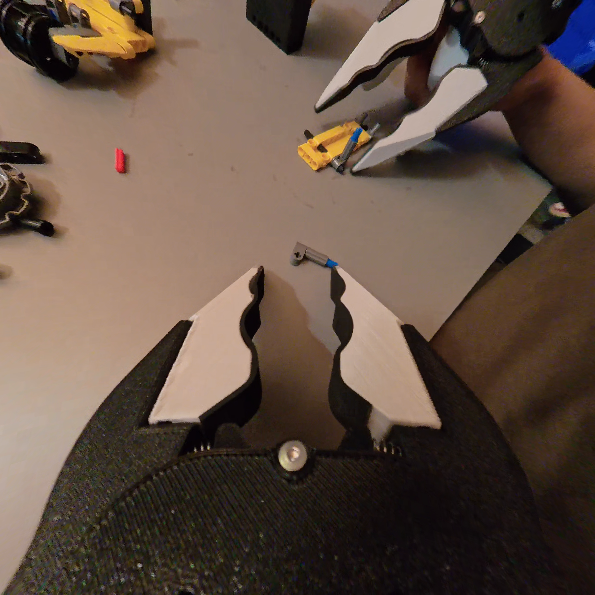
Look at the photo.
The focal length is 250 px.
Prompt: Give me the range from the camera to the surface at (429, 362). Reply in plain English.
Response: Close to 7.8cm.

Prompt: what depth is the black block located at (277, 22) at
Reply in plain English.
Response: Estimated at 23.3cm.

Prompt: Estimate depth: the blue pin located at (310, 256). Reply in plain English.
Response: Close to 16.8cm.

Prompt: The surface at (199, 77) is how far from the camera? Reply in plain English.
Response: 20.3cm or so.

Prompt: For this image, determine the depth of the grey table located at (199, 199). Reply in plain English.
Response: Roughly 16.5cm from the viewpoint.

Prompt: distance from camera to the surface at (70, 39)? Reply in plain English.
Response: Around 14.7cm.

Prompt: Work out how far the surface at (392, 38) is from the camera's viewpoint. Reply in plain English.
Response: It's about 17.7cm away.

